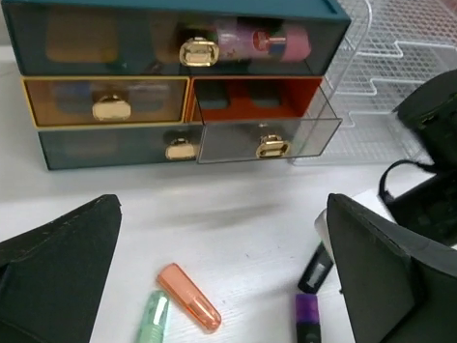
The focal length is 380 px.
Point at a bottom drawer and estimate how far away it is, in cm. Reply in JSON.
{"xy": [141, 145], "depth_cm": 46.8}
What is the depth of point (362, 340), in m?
0.107
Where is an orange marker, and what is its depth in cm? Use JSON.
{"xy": [173, 280], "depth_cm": 40.6}
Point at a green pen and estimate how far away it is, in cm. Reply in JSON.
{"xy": [150, 338], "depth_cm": 36.5}
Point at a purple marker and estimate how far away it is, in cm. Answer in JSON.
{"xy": [306, 302], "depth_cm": 42.1}
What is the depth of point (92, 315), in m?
0.121
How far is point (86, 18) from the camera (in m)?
0.323
